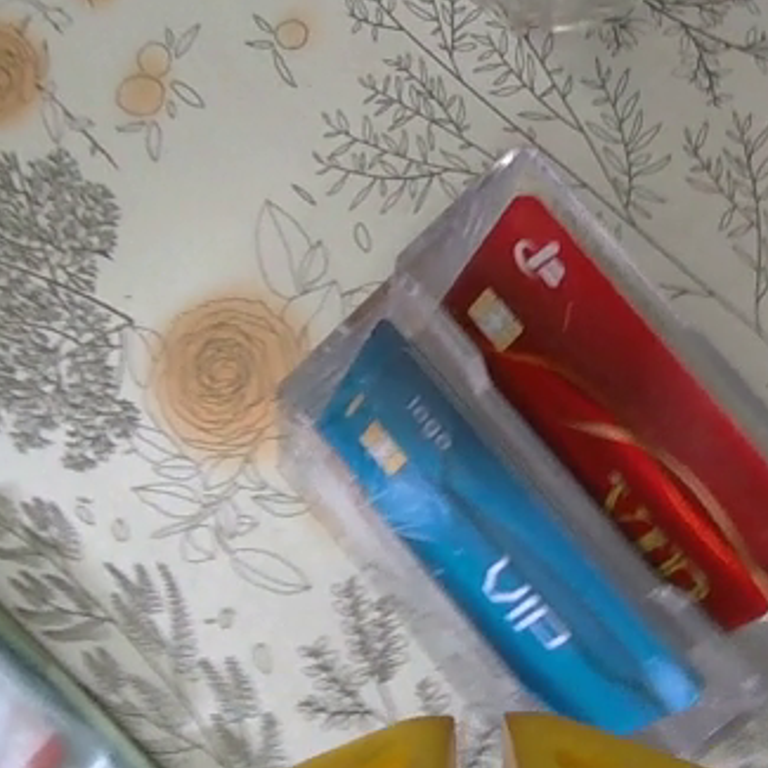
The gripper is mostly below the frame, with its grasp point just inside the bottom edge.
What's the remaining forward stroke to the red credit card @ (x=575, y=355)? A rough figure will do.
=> About 4 inches.
